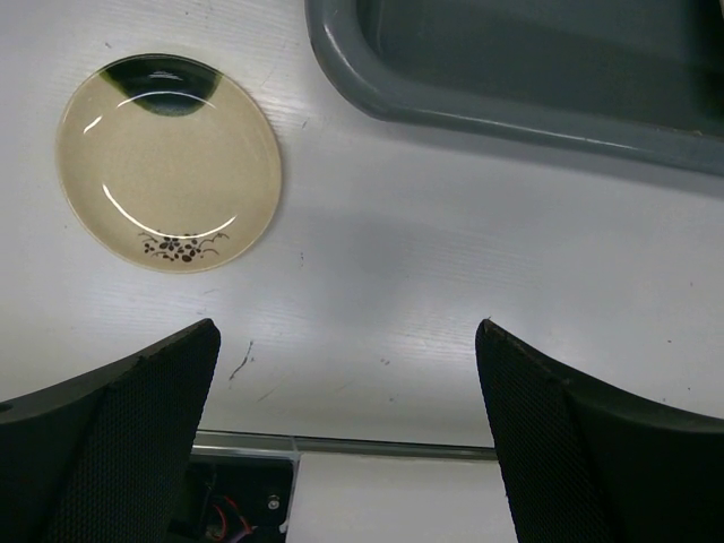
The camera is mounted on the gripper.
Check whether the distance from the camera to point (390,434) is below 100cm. yes
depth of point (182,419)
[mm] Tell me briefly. The camera is separated from point (182,419) by 118mm.
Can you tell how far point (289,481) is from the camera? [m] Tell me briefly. In camera coordinates, point (289,481) has a depth of 0.414m.
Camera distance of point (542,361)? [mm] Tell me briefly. The range from the camera to point (542,361) is 105mm.
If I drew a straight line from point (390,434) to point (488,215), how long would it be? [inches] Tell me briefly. The distance from point (390,434) to point (488,215) is 8.7in.
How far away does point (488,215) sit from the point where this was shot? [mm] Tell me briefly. Point (488,215) has a depth from the camera of 369mm.
